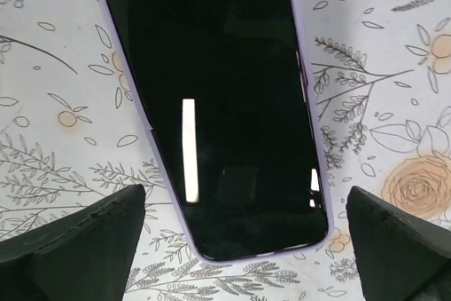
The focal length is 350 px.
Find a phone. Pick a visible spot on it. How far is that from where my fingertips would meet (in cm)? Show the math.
Where the fingertips would meet: at (243, 192), depth ≈ 14.9 cm
Phone: at (199, 5), depth ≈ 13.8 cm
Forward = object depth - fingertip depth = 13.8 - 14.9 = -1.1 cm
Right of the fingertips ≈ -1.7 cm
Down from the fingertips ≈ -7.6 cm
Distance = √(forward² + right² + down²) = √((-1.1)² + (-1.7)² + (-7.6)²) = 7.9 cm
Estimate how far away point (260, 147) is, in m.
0.159
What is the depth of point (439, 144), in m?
0.168
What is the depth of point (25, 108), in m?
0.162
